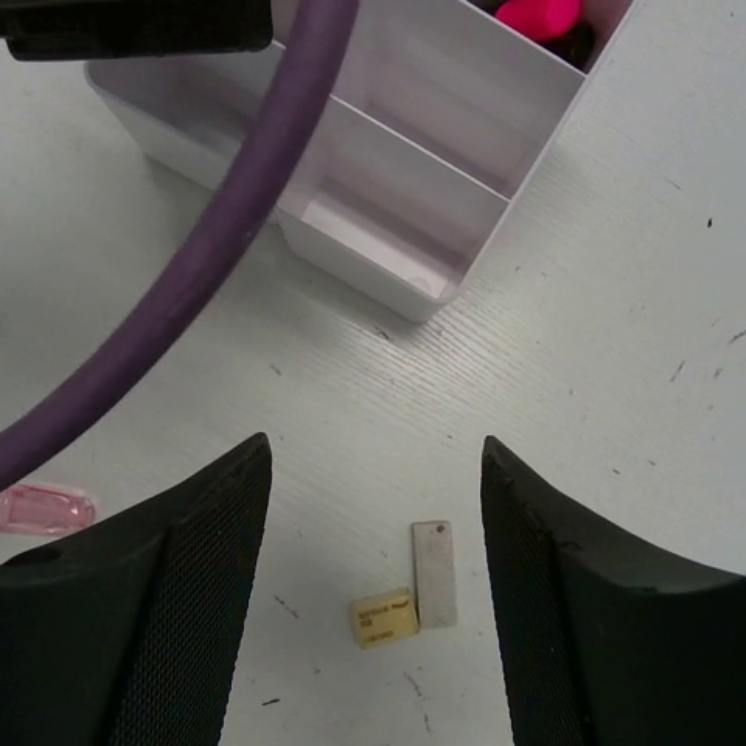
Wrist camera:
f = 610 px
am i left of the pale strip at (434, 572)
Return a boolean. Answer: true
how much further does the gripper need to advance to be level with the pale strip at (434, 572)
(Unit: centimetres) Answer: 4.3 cm
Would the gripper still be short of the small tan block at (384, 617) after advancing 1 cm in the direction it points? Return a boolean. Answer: true
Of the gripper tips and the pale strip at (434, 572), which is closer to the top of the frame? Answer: the gripper tips
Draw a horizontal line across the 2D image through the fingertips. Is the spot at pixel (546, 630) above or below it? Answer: below
